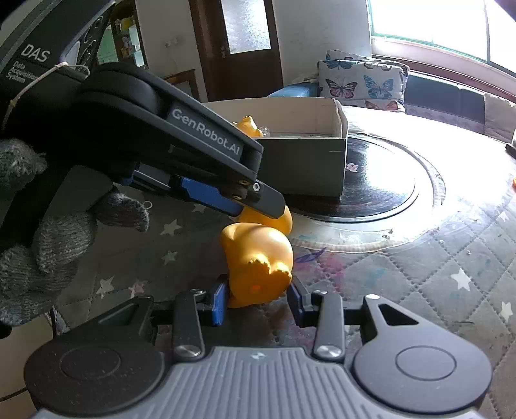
the depth move for the box at (x=303, y=160) to reach the yellow plush chick at (x=258, y=252), relative to the camera, is closer
In image terms, the vertical direction the yellow plush chick at (x=258, y=252) must move to reach the box at (x=303, y=160) is up.
